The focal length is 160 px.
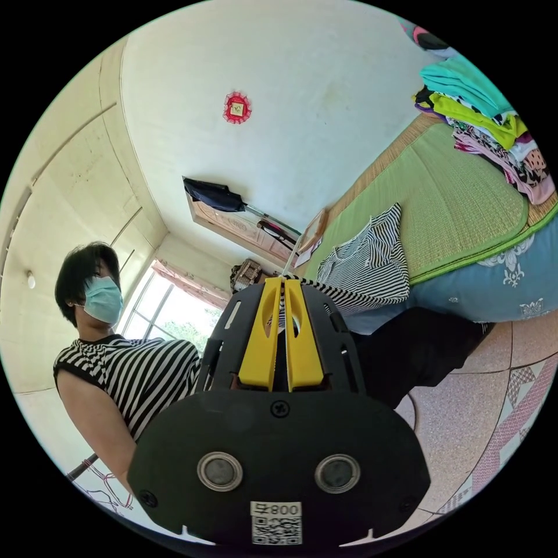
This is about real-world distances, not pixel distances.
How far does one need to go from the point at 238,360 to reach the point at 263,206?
180.6cm

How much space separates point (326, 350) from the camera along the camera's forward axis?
0.068 m

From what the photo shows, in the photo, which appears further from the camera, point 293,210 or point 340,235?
point 293,210

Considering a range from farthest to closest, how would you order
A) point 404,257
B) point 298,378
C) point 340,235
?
point 340,235 > point 404,257 > point 298,378

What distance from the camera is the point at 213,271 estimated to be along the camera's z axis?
3.366 meters

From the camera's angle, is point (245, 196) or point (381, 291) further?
point (245, 196)

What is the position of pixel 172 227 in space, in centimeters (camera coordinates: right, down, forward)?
(-241.8, -121.0, 302.9)

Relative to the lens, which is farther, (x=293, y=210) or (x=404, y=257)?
(x=293, y=210)

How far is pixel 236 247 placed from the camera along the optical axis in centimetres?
272.9

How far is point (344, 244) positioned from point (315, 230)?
513 millimetres

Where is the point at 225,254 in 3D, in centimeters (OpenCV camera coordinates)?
(-113.4, -55.7, 319.1)

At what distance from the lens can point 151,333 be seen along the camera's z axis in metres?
2.917

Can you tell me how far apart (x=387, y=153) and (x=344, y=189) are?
0.484 m

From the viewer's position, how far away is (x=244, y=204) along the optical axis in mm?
1701

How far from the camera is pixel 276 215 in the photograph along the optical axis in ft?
5.622

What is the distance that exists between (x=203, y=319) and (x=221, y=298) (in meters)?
0.661

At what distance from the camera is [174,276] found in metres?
3.095

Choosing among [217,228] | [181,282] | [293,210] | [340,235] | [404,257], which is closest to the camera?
[404,257]

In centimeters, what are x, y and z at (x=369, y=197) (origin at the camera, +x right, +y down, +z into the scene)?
(46.8, -44.3, 71.6)

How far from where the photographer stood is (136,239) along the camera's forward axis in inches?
91.67

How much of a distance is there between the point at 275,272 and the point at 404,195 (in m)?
2.669

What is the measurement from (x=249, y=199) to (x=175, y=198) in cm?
142.8

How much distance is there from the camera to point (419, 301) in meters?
0.300
